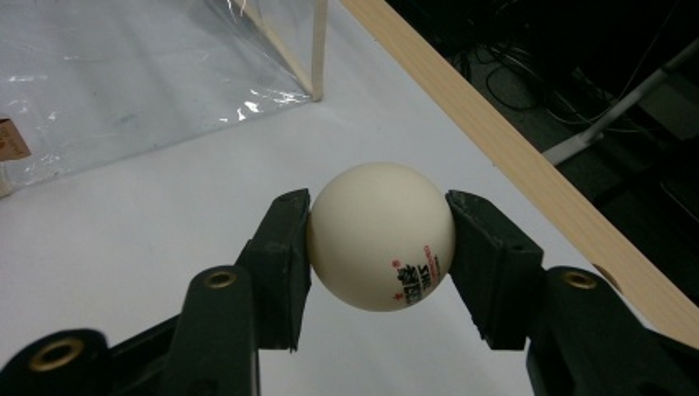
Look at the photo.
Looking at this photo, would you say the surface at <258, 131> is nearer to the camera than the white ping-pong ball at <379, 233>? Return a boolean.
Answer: false
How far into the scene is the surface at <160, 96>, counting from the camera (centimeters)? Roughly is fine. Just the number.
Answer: 30
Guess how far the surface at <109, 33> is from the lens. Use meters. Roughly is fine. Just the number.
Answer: 0.32
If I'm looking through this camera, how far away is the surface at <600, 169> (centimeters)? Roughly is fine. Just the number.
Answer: 139
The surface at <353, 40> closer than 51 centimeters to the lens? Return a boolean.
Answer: true
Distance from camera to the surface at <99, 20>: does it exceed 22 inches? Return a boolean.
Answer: false
